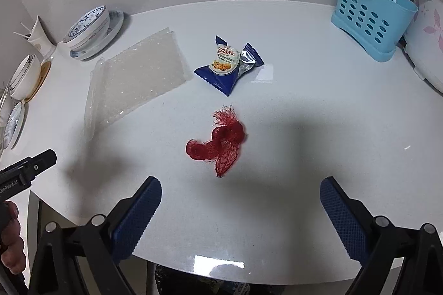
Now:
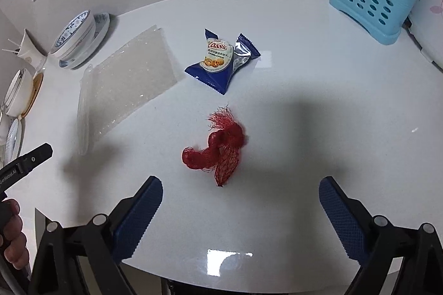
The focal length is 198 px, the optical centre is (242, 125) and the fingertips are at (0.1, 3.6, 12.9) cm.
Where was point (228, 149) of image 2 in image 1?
[230, 143]
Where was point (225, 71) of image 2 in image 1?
[231, 75]
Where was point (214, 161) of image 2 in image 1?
[215, 153]
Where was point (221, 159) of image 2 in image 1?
[222, 152]
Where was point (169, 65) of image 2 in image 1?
[180, 66]
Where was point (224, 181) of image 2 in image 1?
[224, 172]
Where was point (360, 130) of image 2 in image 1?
[353, 139]
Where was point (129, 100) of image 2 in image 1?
[138, 94]
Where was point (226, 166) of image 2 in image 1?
[226, 159]
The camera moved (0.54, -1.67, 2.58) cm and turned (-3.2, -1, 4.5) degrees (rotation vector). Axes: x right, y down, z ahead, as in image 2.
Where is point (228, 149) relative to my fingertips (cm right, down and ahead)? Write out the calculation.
Match in image 1: (230, 143)
Lens distortion: small
Corrected for the turn = (230, 143) rotated by (3.2, 1, -4.5) degrees = (235, 133)
Disparity in y = 133 − 149 = -16 px
Pixels from centre = 133 − 125 = 8 px
Depth = (focal length × move down − pixels from centre × move ahead) / disparity = (198 × (-1.67) − 8 × 2.58) / (-16) = (-330.66 − 20.64) / (-16) = -351.3 / (-16) = 22.0 cm
Right of the camera = (x − centre x) × depth / focal length = (228 − 242) × 22.0 / 198 = -1.6 cm
Down from the camera = (y − centre y) × depth / focal length = (149 − 125) × 22.0 / 198 = 2.7 cm
From the fingertips = (right, down, depth) − fingertips = (-1.6, 2.7, 22.0) − (0.1, 3.6, 12.9) = (-1.7, -0.9, 9.1) cm
Between the fingers? no
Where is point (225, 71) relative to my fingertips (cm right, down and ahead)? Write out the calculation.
Match in image 1: (231, 75)
Lens distortion: small
Corrected for the turn = (231, 75) rotated by (3.2, 1, -4.5) degrees = (230, 64)
Disparity in y = 64 − 71 = -7 px, too small to triangulate
Depth by eye ≈ 25.4 cm
Right of the camera ≈ -2.3 cm
Down from the camera ≈ -7.1 cm
From the fingertips = (right, down, depth) − fingertips = (-2.3, -7.1, 25.4) − (0.1, 3.6, 12.9) = (-2.4, -10.7, 12.5) cm
Between the fingers? no
